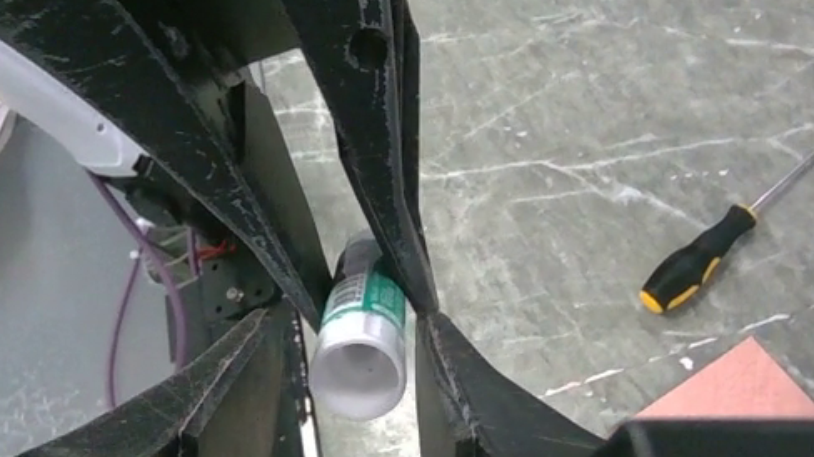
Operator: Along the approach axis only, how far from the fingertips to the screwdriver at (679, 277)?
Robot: 18.0 centimetres
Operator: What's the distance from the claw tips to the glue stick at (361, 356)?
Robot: 0.7 centimetres
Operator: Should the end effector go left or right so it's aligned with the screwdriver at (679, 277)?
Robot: right
